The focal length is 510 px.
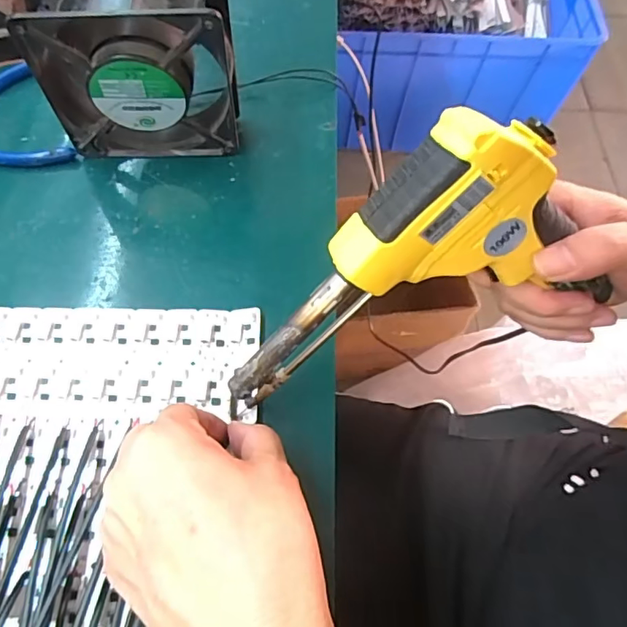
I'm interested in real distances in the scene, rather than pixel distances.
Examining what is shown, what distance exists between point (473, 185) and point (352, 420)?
0.31m

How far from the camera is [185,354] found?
11.55 inches

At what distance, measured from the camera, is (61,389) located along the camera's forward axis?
0.28 m

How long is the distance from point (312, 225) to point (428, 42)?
975 mm

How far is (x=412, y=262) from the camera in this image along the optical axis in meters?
0.22

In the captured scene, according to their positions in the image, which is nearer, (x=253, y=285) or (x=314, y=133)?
(x=253, y=285)

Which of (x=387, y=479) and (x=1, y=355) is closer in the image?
(x=1, y=355)

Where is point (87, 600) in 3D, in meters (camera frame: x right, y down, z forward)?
(-0.108, 0.135, 0.240)

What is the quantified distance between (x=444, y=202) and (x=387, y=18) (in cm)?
126.1

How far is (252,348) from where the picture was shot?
294 millimetres

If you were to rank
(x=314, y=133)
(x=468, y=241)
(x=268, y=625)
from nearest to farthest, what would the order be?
(x=268, y=625), (x=468, y=241), (x=314, y=133)

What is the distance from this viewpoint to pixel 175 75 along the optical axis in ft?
0.95

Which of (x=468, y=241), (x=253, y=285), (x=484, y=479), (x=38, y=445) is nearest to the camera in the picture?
(x=468, y=241)

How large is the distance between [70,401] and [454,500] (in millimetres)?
306

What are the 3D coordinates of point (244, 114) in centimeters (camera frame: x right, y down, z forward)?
(-5.5, -15.5, 38.1)

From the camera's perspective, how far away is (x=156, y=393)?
0.929 ft

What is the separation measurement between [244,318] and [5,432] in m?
0.15

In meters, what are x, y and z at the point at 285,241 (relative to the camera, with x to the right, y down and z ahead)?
(-0.020, -0.047, 0.329)

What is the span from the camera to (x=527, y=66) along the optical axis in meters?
1.17

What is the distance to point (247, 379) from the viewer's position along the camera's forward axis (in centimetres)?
25.2

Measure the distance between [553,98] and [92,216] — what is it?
4.087ft

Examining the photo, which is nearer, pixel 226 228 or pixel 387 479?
pixel 226 228

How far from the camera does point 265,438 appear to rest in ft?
0.78
